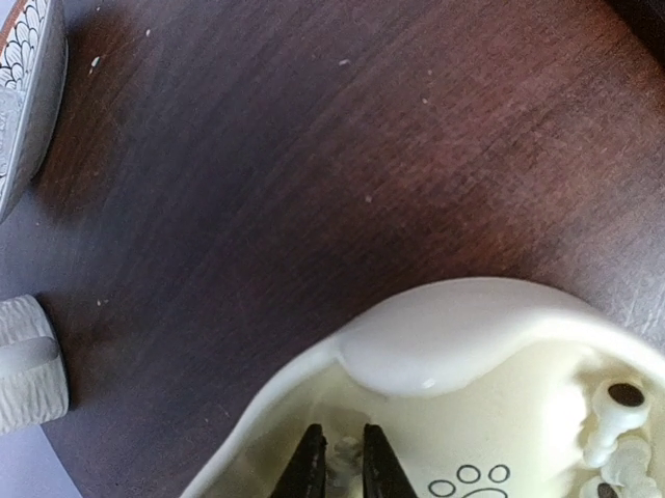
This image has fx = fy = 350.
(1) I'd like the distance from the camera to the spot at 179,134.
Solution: Approximately 12 centimeters
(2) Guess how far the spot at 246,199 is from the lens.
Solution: Approximately 11 centimeters
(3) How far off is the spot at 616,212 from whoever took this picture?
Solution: Approximately 7 centimeters
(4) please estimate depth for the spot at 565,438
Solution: Approximately 8 centimeters
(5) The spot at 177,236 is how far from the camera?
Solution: Approximately 13 centimeters
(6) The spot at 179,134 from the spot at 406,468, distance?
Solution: Approximately 15 centimeters
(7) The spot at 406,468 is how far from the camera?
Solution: Approximately 9 centimeters
